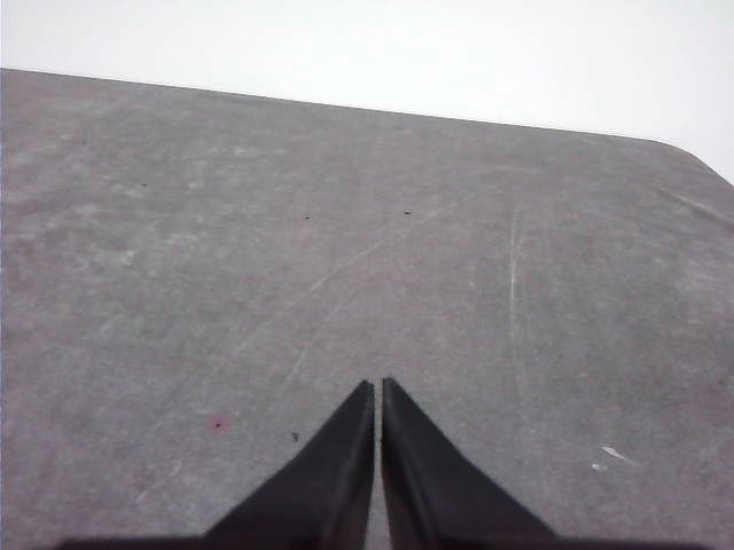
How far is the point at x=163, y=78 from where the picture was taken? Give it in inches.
around 27.1 inches
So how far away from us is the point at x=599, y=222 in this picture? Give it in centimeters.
around 47.9 centimeters
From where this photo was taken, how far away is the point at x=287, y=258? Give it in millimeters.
around 376 millimeters
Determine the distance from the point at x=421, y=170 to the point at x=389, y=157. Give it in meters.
around 0.042 meters
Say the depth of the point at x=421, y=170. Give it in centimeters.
around 54.1 centimeters
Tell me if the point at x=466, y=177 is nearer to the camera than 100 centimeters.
yes
